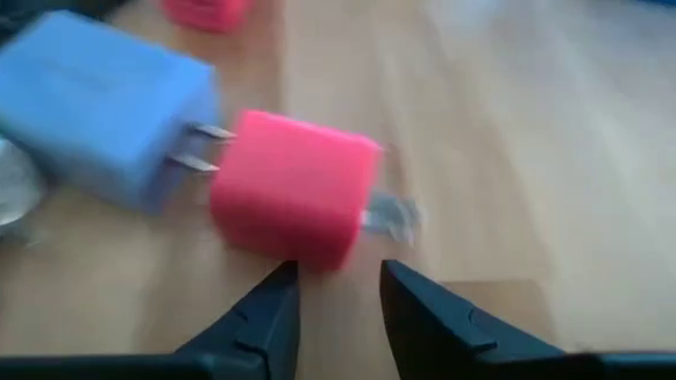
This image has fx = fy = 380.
- Filling the blank in 'the pink plug block at x=294, y=185 is to the ___ of the lavender-blue plug block at x=94, y=110', which word makes it true, left or right?
- right
- Would a hand coming straight in from the left edge of the frame pass the pink plug block at x=294, y=185's horizontal position before reaching the lavender-blue plug block at x=94, y=110's?
- no
- Turn the image a quarter turn anticlockwise: which of the lavender-blue plug block at x=94, y=110 or the pink plug block at x=294, y=185 is then nearer the left-hand edge?
- the lavender-blue plug block
